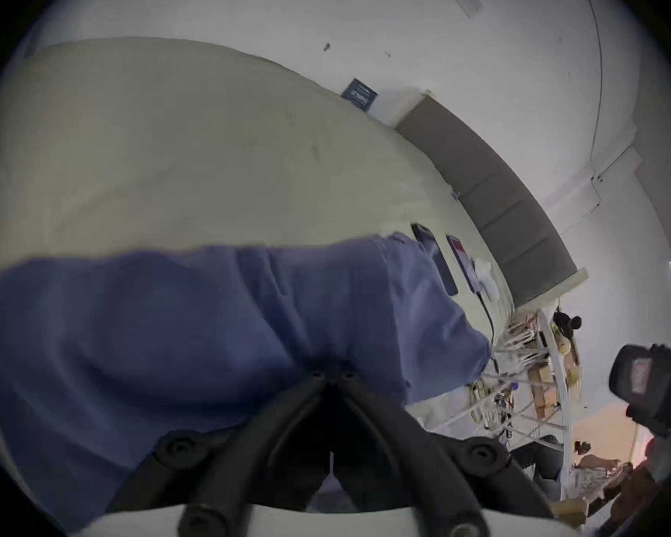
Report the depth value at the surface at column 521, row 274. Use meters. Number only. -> 0.59
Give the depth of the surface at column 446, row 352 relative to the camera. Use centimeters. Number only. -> 16
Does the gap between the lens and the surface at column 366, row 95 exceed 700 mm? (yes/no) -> yes
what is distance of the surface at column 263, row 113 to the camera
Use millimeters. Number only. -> 278
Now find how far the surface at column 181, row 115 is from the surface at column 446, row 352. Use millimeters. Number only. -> 366
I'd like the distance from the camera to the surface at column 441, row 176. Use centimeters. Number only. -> 82
